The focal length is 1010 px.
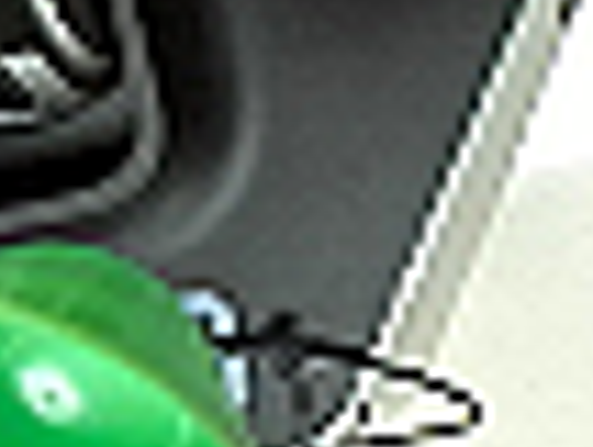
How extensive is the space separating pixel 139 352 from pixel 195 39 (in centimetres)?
28.4

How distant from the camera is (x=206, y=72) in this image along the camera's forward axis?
40.7 cm

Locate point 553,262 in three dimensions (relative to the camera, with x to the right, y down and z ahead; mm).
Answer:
(170, 25, 730)

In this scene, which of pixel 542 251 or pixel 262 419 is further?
pixel 542 251

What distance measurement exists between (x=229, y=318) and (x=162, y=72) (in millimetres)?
107

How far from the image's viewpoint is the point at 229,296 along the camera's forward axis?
0.431 m

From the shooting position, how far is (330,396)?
1.407 feet

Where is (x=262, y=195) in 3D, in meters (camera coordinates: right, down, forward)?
(-0.014, -0.012, 0.419)

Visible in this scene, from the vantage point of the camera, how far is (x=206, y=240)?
42.7cm

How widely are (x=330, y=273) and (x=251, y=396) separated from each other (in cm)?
6.4

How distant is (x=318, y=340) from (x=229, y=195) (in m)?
0.069

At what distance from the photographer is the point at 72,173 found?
441mm

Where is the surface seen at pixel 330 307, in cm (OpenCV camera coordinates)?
(1.2, 3.4, 42.4)

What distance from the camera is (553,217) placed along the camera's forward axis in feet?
2.367

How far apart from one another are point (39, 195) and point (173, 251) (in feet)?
0.205

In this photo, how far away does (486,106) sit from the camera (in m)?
0.394

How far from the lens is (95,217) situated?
0.431m

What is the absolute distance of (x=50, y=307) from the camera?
0.135m

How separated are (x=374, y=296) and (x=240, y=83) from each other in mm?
100

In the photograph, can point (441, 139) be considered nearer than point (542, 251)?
Yes
